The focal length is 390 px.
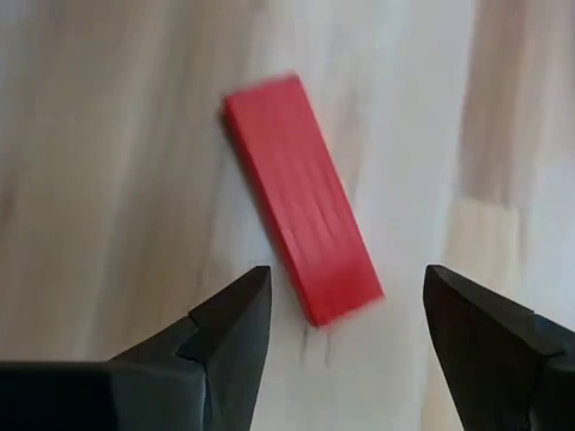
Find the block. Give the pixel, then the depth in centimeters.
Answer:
[301,196], 14.1 centimeters

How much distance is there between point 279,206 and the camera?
139mm

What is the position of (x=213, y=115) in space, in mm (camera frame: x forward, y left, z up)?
(149, 28, 38)

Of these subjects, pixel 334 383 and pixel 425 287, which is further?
pixel 334 383

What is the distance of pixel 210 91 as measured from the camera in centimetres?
14.9

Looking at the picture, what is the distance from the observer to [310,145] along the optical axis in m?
0.143

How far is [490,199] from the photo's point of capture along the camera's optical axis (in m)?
0.172

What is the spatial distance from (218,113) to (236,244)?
50mm

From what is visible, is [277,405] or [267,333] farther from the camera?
[277,405]

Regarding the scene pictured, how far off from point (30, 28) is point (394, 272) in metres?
0.161

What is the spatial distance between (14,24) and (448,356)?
17.0 cm

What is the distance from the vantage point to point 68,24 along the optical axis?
0.462ft

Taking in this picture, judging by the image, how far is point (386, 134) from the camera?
16.3cm

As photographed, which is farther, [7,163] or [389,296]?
[389,296]

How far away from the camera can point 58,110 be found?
5.44 inches

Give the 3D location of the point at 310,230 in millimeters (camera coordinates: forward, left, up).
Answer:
(141, -9, -5)

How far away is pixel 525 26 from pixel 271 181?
15.1 cm

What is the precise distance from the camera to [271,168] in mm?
139
